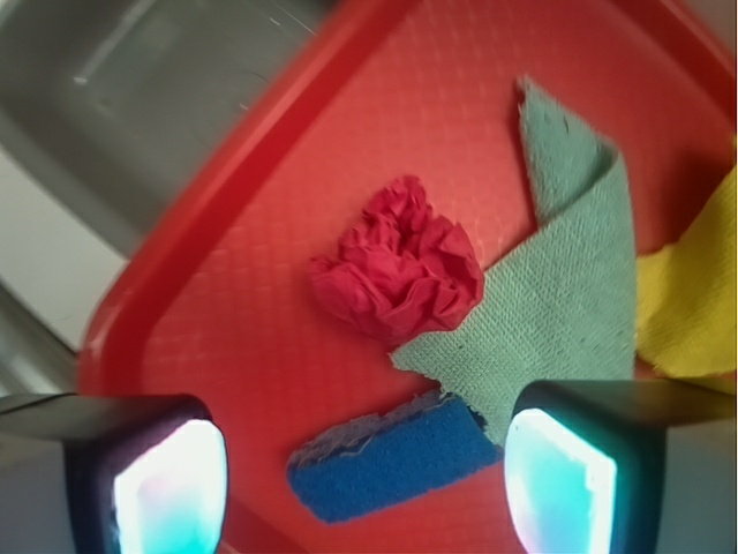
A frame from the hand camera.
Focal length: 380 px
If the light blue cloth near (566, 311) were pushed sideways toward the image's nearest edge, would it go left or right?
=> right
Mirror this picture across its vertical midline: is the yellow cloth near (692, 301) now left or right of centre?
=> left
